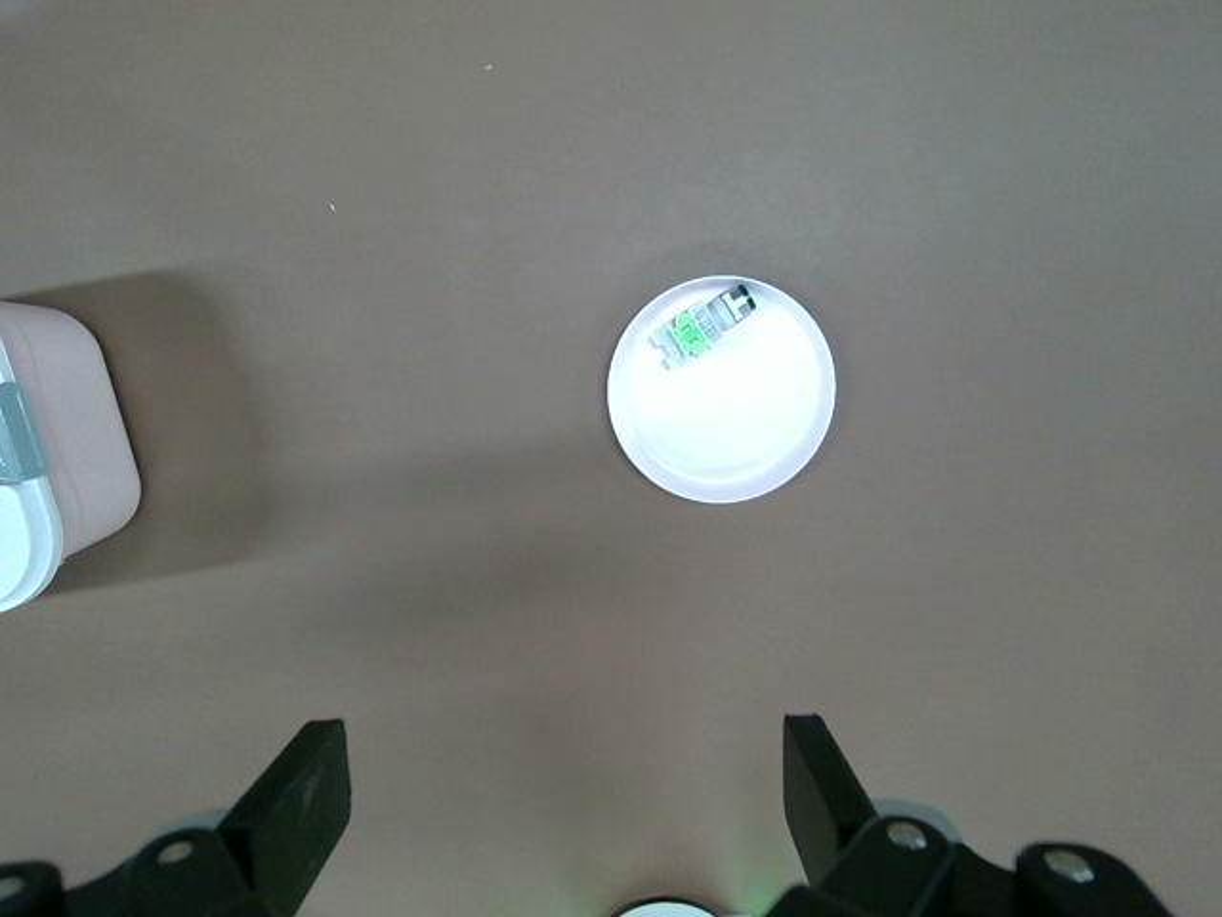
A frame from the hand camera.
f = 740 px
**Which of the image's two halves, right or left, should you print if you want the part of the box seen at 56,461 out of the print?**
right

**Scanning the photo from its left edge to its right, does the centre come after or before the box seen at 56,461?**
after

